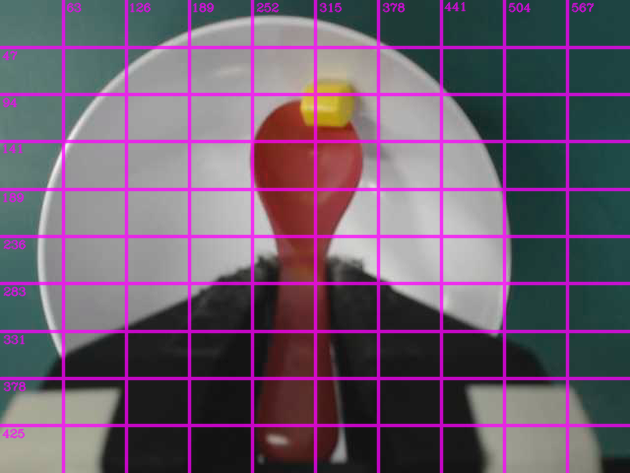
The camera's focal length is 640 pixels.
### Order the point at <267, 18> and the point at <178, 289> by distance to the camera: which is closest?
The point at <267, 18>.

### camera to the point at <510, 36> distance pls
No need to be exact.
263 mm.

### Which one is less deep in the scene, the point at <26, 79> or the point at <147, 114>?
The point at <147, 114>.

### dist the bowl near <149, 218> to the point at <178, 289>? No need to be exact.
30 mm.

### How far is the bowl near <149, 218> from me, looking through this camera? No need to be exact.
246 mm.

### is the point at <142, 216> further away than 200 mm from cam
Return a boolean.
True

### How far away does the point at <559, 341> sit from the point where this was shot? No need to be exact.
262 mm.

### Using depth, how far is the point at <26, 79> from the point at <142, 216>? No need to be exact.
97 mm.

